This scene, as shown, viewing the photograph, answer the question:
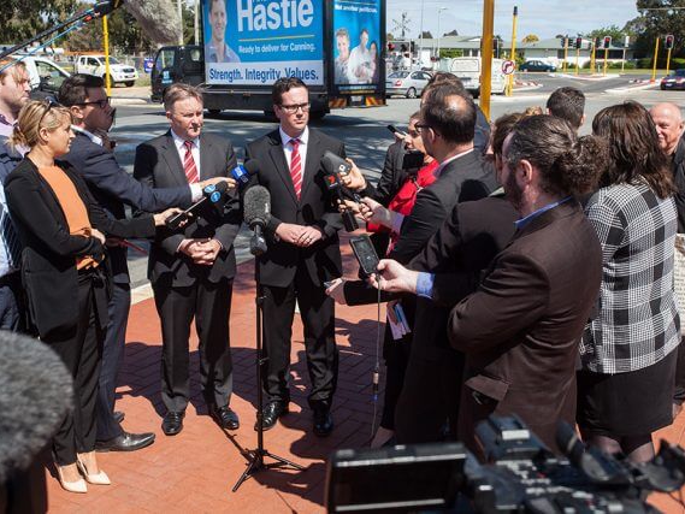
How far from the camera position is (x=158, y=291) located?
14.2 feet

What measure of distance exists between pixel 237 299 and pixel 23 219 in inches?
148

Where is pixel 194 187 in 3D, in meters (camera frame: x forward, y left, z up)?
(4.14, 0.89, 0.42)

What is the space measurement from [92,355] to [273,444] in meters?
1.23

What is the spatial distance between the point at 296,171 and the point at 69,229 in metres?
1.45

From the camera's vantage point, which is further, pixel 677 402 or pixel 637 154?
pixel 677 402

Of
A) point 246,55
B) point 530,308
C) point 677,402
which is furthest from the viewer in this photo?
point 246,55

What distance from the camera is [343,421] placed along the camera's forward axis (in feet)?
15.0

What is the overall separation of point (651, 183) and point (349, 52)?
16945 millimetres

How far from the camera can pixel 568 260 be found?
2.29 m

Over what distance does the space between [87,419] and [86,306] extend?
68cm

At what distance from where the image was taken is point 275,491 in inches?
149

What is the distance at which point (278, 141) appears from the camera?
437 centimetres

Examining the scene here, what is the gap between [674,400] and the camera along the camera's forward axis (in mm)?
4592

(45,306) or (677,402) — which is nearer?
(45,306)

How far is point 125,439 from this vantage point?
4190 mm

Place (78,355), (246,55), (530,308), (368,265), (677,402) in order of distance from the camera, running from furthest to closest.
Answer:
(246,55), (677,402), (78,355), (368,265), (530,308)

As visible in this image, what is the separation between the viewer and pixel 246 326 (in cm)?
623

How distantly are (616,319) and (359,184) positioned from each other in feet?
5.32

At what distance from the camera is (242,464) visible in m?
4.05

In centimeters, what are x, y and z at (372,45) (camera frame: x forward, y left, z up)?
(1996, -87, 612)

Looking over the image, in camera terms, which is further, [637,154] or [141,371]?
[141,371]

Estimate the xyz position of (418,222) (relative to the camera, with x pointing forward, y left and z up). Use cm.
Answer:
(304, -33, 15)
